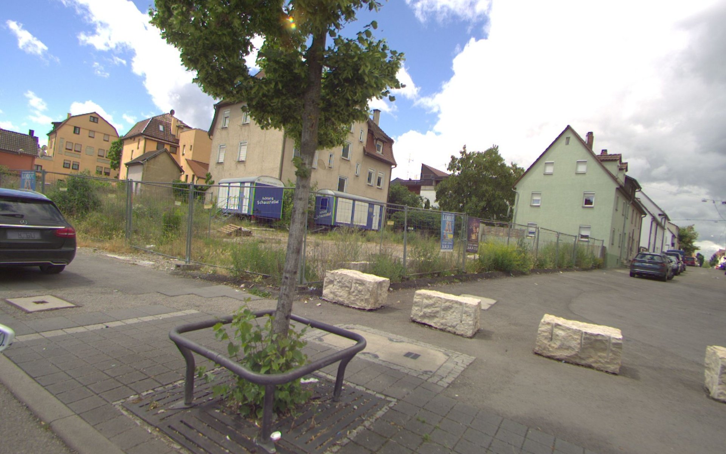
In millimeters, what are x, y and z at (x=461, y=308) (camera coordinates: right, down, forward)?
(1500, 1066, 5777)

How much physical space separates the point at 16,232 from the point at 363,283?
18.1 feet

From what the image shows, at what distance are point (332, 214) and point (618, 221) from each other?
2258cm

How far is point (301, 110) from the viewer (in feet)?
9.35

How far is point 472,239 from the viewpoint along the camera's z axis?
506 inches

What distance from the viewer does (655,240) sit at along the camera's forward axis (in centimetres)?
4893

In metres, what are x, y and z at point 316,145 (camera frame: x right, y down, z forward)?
(-0.37, -0.67, 2.83)

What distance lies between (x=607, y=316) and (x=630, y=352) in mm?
3364

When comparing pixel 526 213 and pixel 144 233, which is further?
pixel 526 213

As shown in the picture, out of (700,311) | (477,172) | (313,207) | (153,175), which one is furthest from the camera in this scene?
(477,172)

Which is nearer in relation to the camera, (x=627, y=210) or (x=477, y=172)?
(x=627, y=210)

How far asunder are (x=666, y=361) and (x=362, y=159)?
29.7m

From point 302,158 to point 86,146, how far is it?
84584 millimetres

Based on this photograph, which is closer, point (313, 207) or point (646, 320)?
point (313, 207)

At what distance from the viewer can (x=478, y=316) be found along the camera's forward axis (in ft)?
18.8

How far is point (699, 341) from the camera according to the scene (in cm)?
739

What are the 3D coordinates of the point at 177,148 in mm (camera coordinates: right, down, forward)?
(-29765, -13585, 59498)

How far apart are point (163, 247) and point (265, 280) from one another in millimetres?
5024

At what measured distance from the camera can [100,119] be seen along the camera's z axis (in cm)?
6964

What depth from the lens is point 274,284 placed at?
759 cm

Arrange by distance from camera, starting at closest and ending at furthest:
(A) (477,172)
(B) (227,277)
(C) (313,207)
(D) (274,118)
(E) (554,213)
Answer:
(C) (313,207) → (D) (274,118) → (B) (227,277) → (E) (554,213) → (A) (477,172)

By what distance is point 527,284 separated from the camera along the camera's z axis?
12360mm

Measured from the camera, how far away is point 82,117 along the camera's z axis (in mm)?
67824
